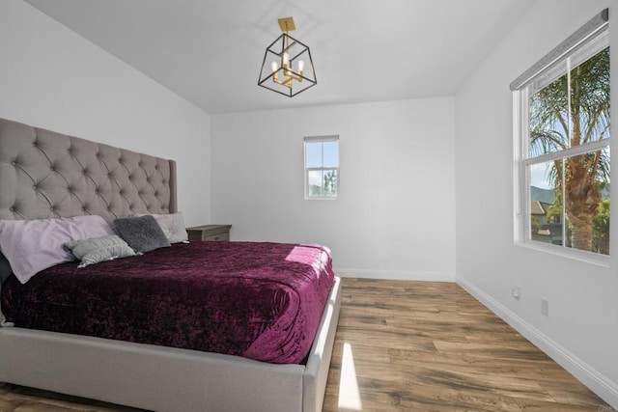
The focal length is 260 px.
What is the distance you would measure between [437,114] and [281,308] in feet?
10.8

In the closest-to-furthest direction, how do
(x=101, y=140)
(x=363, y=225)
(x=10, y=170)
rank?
(x=10, y=170) < (x=101, y=140) < (x=363, y=225)

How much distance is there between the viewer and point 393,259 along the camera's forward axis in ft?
11.4

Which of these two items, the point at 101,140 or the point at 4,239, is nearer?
the point at 4,239

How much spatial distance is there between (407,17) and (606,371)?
240 centimetres

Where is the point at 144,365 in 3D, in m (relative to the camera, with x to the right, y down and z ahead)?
(-0.73, 0.70, 1.17)

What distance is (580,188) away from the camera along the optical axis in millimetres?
1559

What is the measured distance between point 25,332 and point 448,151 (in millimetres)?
3999

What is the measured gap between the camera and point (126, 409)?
1.24m

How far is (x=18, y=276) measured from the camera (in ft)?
4.46

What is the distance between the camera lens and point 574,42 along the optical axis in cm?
146

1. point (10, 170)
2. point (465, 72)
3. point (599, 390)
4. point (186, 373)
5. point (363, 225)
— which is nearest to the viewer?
point (186, 373)

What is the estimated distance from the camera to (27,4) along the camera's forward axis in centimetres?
175

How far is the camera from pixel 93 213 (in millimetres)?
2080

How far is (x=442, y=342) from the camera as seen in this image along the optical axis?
184cm

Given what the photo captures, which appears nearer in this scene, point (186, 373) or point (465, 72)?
point (186, 373)

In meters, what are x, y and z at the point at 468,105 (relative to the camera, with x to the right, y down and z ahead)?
(1.76, -1.10, 2.90)

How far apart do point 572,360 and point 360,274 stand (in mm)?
2184

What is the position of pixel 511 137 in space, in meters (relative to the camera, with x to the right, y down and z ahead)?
(1.63, -0.55, 2.13)

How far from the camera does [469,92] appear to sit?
287 centimetres

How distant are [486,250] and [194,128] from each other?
3.72 meters

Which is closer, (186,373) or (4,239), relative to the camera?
(186,373)

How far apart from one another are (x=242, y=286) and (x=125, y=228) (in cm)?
138
